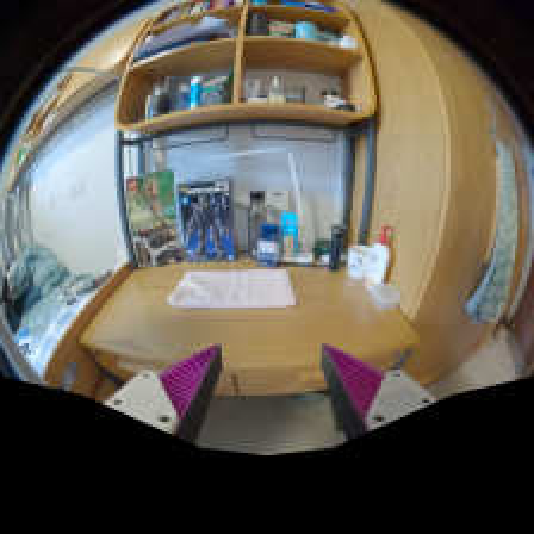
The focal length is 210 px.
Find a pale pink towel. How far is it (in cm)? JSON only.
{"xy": [234, 289], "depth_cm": 59.9}
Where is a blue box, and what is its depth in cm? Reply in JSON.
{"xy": [206, 220], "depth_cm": 70.7}
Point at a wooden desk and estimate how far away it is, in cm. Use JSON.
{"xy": [168, 327], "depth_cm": 46.2}
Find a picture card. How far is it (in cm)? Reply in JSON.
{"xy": [153, 215], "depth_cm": 68.4}
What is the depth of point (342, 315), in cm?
50.5
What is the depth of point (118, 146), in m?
0.503
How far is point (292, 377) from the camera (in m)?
0.400
